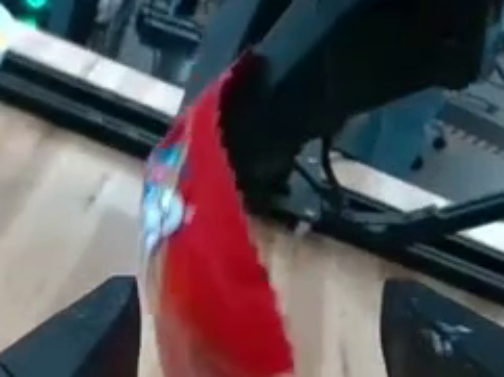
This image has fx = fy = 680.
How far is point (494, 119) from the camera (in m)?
3.866
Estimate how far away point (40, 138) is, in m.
0.616
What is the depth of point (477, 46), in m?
0.156
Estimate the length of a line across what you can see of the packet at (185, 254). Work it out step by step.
Real size: about 2.0 cm
Edge pixels: (145, 261), (257, 244)
Apparent size = sqrt((257 - 145)^2 + (261 - 244)^2) = 113 px
